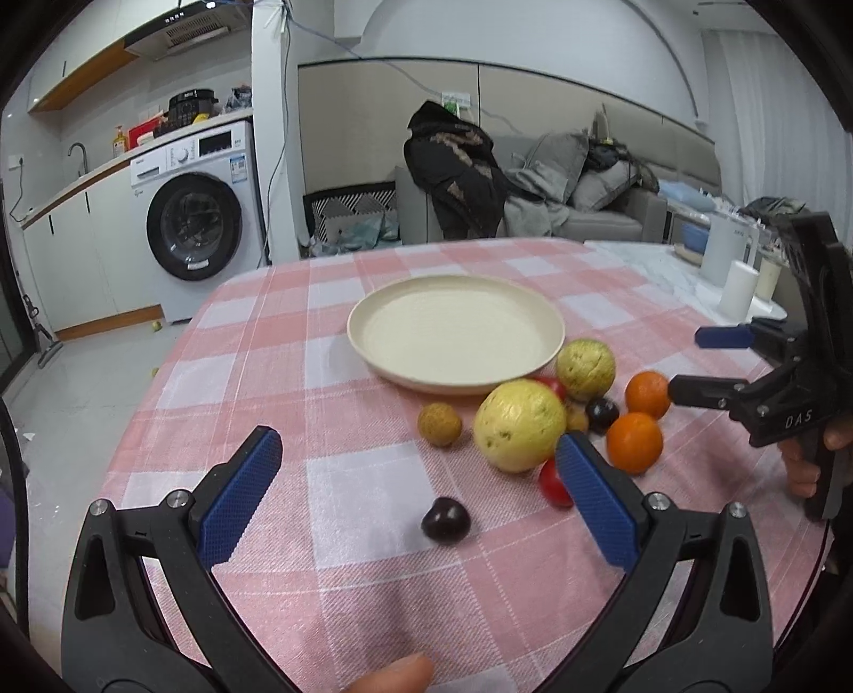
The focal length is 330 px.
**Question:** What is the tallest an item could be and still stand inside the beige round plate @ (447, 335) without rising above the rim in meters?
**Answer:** 0.023

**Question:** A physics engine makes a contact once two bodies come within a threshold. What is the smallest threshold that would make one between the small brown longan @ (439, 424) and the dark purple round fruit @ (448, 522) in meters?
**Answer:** 0.048

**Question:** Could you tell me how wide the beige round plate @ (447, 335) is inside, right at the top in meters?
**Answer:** 0.191

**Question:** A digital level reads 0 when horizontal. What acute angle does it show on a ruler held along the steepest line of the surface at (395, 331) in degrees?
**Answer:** 4

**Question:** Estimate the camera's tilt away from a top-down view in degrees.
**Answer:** 56

